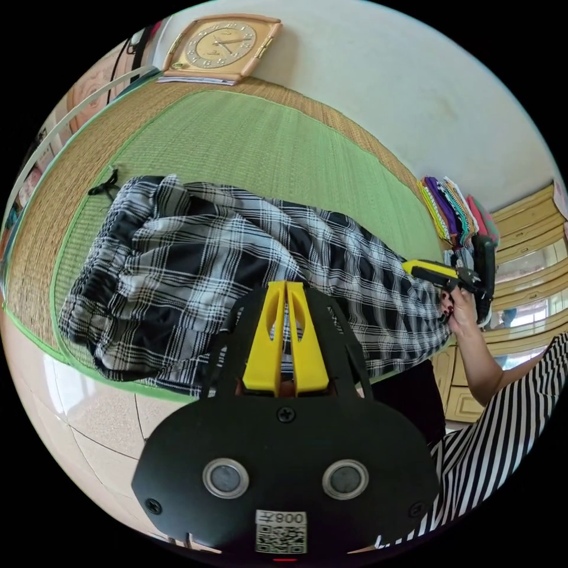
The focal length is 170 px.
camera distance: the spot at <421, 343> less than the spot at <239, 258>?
no
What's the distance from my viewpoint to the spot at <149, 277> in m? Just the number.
0.145
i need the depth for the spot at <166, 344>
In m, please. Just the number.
0.146
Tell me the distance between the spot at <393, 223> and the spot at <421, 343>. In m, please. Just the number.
0.376
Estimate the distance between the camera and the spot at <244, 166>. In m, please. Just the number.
0.265
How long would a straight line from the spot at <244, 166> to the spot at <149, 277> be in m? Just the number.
0.264
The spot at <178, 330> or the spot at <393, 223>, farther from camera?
spot at <393, 223>
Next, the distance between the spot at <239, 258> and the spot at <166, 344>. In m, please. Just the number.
0.134
